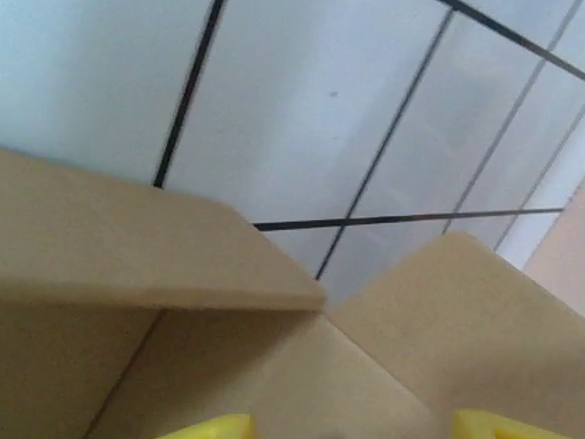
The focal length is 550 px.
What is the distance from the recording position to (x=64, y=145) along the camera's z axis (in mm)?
140

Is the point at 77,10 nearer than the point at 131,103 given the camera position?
Yes

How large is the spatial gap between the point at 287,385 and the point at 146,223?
6.7 cm

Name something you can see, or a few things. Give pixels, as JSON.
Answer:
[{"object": "creased box panel", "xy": [474, 307]}]

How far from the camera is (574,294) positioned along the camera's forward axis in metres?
0.453

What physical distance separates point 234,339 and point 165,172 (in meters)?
0.058

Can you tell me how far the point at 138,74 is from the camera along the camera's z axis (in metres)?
0.141

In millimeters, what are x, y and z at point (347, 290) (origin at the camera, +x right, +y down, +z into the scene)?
(29, 37, 285)

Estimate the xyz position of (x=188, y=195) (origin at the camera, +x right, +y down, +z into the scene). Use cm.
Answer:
(-3.2, -0.7, 17.5)

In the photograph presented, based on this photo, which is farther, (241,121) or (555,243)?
(555,243)

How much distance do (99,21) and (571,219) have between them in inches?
17.00

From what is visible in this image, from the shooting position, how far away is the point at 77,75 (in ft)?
0.431

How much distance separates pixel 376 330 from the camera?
158 millimetres

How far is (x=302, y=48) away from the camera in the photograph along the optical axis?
6.67 inches

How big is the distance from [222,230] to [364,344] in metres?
0.053

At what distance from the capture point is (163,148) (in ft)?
0.523

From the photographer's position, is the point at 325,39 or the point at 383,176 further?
the point at 383,176

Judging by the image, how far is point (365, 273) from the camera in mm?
287
